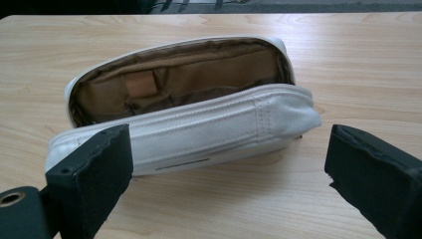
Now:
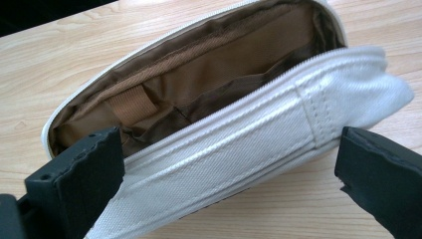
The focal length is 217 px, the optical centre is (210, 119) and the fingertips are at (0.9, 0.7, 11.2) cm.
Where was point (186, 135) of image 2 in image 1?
[177, 111]
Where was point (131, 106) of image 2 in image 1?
[140, 83]
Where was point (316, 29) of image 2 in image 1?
[278, 68]
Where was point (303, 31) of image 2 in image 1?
[269, 66]
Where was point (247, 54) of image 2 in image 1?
[228, 70]
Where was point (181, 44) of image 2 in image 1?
[187, 50]
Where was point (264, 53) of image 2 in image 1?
[240, 72]
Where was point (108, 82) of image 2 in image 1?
[130, 61]
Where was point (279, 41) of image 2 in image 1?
[252, 68]
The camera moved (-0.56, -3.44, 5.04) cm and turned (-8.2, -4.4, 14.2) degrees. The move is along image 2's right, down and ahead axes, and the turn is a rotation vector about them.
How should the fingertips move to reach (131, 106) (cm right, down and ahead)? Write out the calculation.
Match in image 1: (140, 83)
Lens distortion: small
Without the rotation = (140, 83) rotated by (8.2, 4.4, -14.2) degrees = (146, 68)
Disparity in y = 68 − 106 = -38 px
Pixels from centre = 68 − 119 = -51 px
Depth = (focal length × move down − pixels from centre × move ahead) ÷ disparity = (217 × (-3.44) − (-51) × 5.04) ÷ (-38) = (-746.48 − (-257.04)) ÷ (-38) = -489.44 ÷ (-38) = 12.9 cm
Right of the camera = (x − centre x) × depth ÷ focal length = (131 − 210) × 12.9 ÷ 217 = -4.7 cm
Down from the camera = (y − centre y) × depth ÷ focal length = (106 − 119) × 12.9 ÷ 217 = -0.8 cm
From the fingertips = (right, down, depth) − fingertips = (-4.7, -0.8, 12.9) − (0.9, 0.7, 11.2) = (-5.6, -1.5, 1.7) cm
Between the fingers? no
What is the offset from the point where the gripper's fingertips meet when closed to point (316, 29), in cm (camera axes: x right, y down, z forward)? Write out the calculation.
Match in image 1: (278, 68)
Lens distortion: small
Without the rotation = (278, 68) rotated by (8.2, 4.4, -14.2) degrees = (281, 13)
Disparity in x = 281 − 316 = -35 px
Pixels from centre = 281 − 210 = 71 px
Depth = (focal length × move right − pixels from centre × move ahead) ÷ disparity = (217 × (-0.56) − 71 × 5.04) ÷ (-35) = (-121.52 − 357.84) ÷ (-35) = -479.36 ÷ (-35) = 13.7 cm
Right of the camera = (x − centre x) × depth ÷ focal length = (316 − 210) × 13.7 ÷ 217 = 6.7 cm
Down from the camera = (y − centre y) × depth ÷ focal length = (29 − 119) × 13.7 ÷ 217 = -5.7 cm
From the fingertips = (right, down, depth) − fingertips = (6.7, -5.7, 13.7) − (0.9, 0.7, 11.2) = (5.8, -6.4, 2.5) cm
Between the fingers? no
